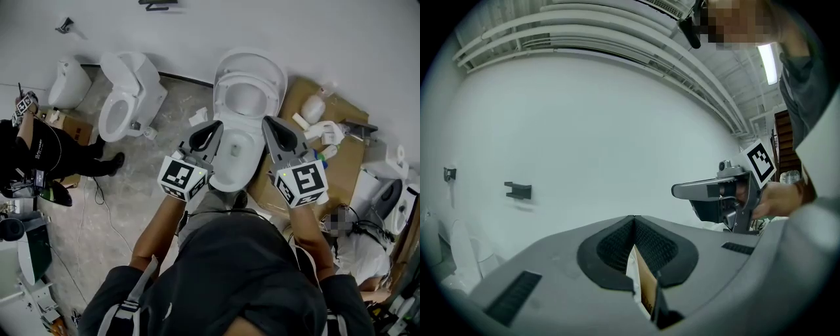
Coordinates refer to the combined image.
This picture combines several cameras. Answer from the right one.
- What's farther from the viewpoint: the spot at pixel (663, 173) or the spot at pixel (698, 89)?
= spot at pixel (698, 89)
- Please report the distance between the lens and the spot at pixel (581, 94). Give it in inches. Leave out the unit.
= 25.8
- Estimate the distance from the camera to the spot at pixel (573, 99). Give it in inches. Leave out the unit.
= 24.6
- How far into the scene is the spot at pixel (695, 161), counting from the camera, in inches? Leave out the unit.
= 42.0
